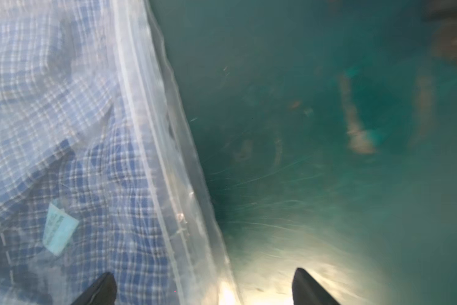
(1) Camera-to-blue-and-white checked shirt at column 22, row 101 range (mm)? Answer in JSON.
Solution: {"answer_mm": 152}
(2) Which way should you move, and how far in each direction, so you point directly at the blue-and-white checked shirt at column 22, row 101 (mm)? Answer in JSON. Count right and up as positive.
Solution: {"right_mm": -134, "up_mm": 46}
